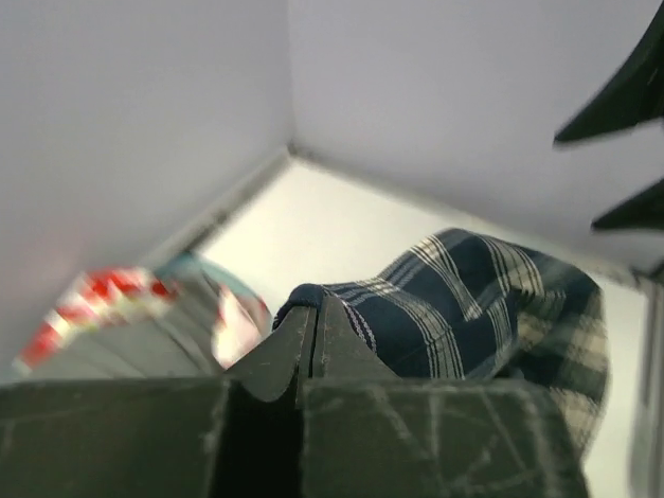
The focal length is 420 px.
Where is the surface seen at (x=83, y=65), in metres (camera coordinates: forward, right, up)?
(0.486, -0.290, 0.214)

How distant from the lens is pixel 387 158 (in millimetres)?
847

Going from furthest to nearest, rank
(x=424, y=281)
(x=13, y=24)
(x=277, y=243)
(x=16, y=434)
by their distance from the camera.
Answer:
(x=277, y=243) > (x=13, y=24) > (x=424, y=281) > (x=16, y=434)

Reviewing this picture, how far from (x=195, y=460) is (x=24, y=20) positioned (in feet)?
1.792

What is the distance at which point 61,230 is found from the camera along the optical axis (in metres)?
0.552

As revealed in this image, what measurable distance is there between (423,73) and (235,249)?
1.417 feet

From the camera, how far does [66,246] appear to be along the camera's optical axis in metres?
0.569

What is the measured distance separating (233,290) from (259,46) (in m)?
0.442

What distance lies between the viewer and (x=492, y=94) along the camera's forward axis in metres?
0.658

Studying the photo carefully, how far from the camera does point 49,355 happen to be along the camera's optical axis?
1.580ft

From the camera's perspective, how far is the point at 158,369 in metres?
0.477

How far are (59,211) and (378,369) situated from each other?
589 millimetres

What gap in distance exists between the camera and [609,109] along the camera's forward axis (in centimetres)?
31.9

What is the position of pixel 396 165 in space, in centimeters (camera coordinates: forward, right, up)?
(84.7, 13.2, 16.9)

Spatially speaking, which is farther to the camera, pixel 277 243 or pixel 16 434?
pixel 277 243

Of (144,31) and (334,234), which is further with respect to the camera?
(334,234)

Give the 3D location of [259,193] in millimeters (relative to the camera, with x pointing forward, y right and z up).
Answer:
(799, -138, 106)

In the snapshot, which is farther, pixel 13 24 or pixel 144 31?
pixel 144 31

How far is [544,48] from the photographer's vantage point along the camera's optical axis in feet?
1.896

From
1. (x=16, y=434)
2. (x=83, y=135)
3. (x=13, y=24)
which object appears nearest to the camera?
(x=16, y=434)

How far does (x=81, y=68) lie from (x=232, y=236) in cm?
33.1

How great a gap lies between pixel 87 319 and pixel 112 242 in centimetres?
15.3

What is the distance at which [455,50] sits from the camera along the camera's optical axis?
64.0cm
